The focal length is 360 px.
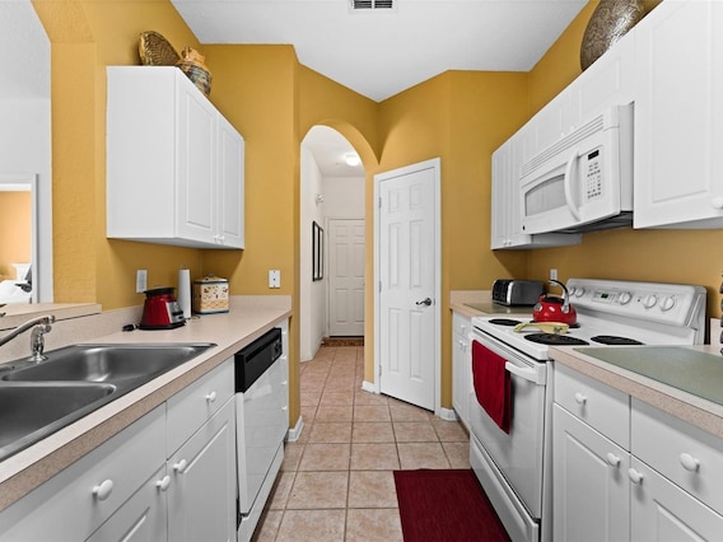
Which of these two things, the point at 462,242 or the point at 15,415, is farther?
the point at 462,242

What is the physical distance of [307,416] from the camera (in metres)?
2.96

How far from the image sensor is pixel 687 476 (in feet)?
2.54

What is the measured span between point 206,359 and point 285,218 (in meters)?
1.52

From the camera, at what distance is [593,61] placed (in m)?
1.72

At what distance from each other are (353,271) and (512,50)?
4.01m

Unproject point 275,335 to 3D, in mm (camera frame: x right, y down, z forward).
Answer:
(-470, 354, 1995)

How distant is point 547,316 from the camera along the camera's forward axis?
1843 mm

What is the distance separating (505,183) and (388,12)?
1350mm

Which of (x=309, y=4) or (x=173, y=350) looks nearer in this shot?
(x=173, y=350)

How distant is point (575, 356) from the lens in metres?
1.16

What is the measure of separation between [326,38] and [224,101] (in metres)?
0.83

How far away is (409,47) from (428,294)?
1.88 metres

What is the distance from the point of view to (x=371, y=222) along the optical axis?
354 cm

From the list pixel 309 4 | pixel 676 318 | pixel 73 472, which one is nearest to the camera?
pixel 73 472

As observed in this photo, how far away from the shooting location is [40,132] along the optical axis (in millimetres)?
2578

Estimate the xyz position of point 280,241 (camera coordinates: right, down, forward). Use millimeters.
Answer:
(-569, -211, 2564)

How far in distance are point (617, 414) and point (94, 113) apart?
87.0 inches

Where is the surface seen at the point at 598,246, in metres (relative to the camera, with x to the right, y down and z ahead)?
(1.35, -0.14, 2.03)

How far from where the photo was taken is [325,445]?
2.47 m

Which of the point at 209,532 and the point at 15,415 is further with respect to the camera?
the point at 209,532

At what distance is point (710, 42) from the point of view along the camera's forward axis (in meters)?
1.03

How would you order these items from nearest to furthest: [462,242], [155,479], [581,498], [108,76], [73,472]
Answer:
[73,472] → [155,479] → [581,498] → [108,76] → [462,242]
